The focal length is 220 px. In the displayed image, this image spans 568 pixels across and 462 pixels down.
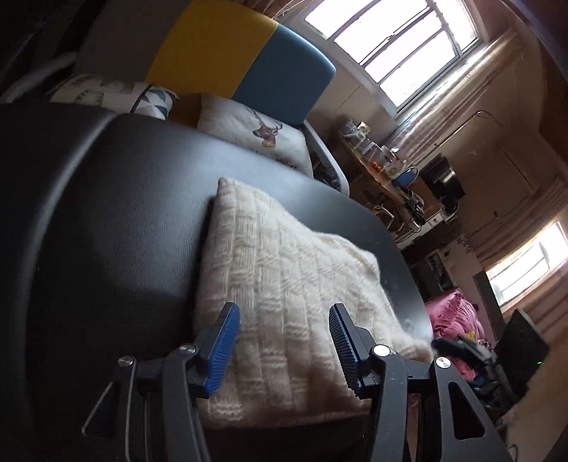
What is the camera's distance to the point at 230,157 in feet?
1.244

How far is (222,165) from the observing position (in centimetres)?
34.9

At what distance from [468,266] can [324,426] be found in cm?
301.3

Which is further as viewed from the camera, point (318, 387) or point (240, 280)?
point (240, 280)

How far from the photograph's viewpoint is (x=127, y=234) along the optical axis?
0.186 m

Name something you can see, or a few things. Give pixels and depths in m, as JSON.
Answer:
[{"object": "deer cushion", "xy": [256, 132], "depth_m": 0.690}, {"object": "cluttered shelf", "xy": [383, 164], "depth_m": 1.298}, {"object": "cream knitted sweater", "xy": [284, 270], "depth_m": 0.193}, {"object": "black padded table", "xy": [107, 213], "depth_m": 0.179}]

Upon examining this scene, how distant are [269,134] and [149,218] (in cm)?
65.2

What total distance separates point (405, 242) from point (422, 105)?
1548 millimetres

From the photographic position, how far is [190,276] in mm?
211

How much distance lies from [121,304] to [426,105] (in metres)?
1.940

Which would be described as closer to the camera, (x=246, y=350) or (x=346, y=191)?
(x=246, y=350)

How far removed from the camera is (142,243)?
0.635 ft

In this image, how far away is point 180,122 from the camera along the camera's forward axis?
66.3 centimetres

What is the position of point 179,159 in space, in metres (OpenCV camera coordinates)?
(-0.162, -0.137, 0.292)

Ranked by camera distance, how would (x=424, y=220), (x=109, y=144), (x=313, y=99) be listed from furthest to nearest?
1. (x=424, y=220)
2. (x=313, y=99)
3. (x=109, y=144)

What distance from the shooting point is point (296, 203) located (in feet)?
1.402

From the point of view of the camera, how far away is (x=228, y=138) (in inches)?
24.69

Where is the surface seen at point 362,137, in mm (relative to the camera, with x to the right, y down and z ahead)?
(502, -704, 1197)
